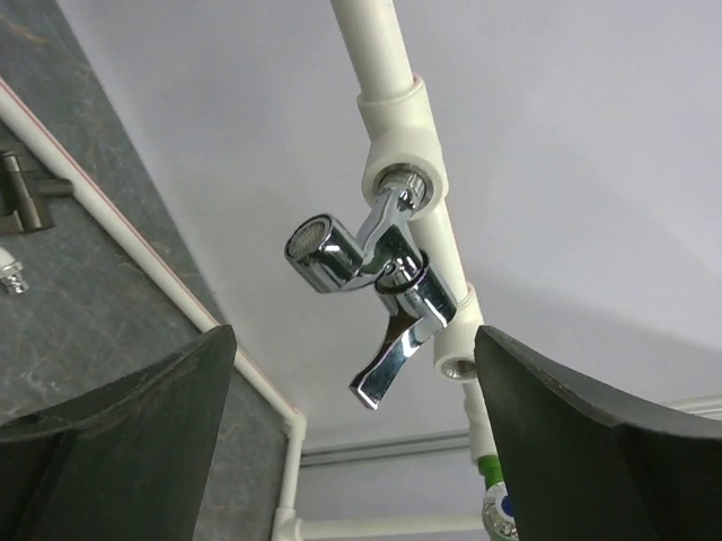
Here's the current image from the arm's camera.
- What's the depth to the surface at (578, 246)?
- approx. 63 cm
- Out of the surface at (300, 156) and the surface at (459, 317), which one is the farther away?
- the surface at (300, 156)
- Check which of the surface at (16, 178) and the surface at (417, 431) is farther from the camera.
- the surface at (417, 431)
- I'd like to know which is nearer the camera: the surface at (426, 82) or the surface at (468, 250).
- the surface at (426, 82)
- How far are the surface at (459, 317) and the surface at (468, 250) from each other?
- approx. 37 cm
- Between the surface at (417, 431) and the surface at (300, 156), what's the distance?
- approx. 55 cm
